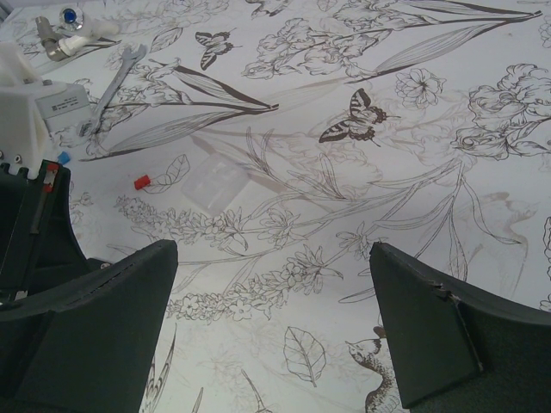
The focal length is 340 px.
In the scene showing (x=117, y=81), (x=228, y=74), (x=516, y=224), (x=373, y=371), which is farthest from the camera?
(x=117, y=81)

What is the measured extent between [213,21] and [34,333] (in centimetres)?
57.8

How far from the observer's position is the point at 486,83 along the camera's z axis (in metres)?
0.369

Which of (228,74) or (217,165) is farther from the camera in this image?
(228,74)

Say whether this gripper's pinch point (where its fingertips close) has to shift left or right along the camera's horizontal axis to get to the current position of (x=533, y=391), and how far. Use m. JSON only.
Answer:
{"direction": "right", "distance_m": 0.051}

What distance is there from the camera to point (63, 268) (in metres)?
0.273

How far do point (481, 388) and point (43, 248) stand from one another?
0.940 ft

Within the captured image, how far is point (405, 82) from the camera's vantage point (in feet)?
1.293

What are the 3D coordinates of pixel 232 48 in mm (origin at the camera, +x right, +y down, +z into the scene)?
(-68, -235, 495)

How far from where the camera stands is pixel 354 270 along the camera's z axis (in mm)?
303

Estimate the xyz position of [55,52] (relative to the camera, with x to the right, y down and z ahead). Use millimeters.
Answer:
(-374, -263, 562)

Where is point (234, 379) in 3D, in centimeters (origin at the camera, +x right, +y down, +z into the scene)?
(-3.7, 14.3, 28.1)

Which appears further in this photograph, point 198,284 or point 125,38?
point 125,38

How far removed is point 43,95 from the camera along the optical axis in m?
0.218

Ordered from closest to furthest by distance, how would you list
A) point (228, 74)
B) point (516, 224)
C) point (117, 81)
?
point (516, 224), point (228, 74), point (117, 81)

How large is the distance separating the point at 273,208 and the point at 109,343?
266 mm

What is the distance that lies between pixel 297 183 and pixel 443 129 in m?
0.164

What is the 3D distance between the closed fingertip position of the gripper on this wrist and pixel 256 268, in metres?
0.180

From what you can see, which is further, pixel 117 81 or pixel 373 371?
pixel 117 81

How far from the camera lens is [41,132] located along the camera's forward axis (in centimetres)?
22.0

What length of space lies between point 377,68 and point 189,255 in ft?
1.031

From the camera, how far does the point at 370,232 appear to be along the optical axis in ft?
1.038

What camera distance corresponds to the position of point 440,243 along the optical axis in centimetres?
29.8

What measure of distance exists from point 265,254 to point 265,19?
1.246 feet

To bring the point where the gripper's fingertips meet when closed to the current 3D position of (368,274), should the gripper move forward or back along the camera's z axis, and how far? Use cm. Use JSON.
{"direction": "forward", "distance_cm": 15.0}

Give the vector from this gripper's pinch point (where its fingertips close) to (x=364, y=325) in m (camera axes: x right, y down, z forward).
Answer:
(0.077, 0.079, 0.131)

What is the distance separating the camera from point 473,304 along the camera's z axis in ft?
0.262
